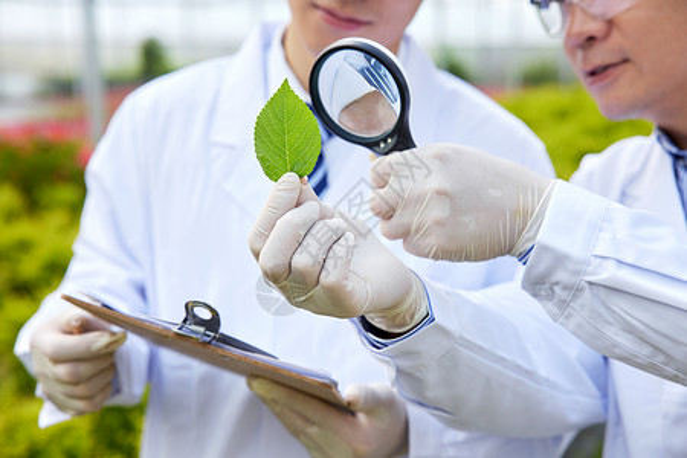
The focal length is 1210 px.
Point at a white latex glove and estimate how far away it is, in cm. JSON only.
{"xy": [455, 202], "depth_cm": 88.9}
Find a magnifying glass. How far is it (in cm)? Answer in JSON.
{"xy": [362, 95], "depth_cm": 87.3}
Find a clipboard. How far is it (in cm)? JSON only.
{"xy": [214, 345], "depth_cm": 90.5}
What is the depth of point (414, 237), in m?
0.90
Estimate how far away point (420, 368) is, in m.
0.96
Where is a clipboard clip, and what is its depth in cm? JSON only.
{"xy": [200, 322], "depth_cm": 91.3}
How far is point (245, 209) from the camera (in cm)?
107.7
